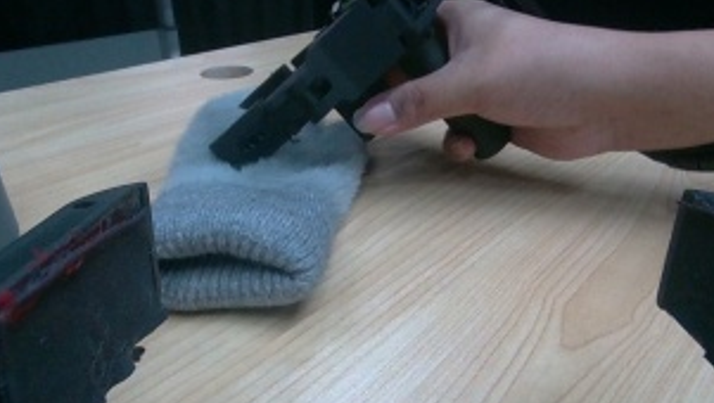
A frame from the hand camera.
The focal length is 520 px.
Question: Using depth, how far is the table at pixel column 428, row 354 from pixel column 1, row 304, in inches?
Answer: 5.7

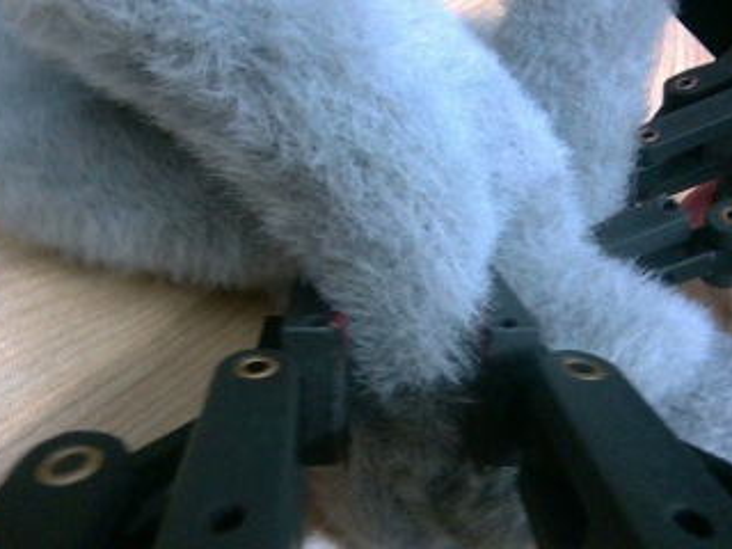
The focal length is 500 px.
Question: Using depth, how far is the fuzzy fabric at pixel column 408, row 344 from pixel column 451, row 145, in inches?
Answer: 1.4

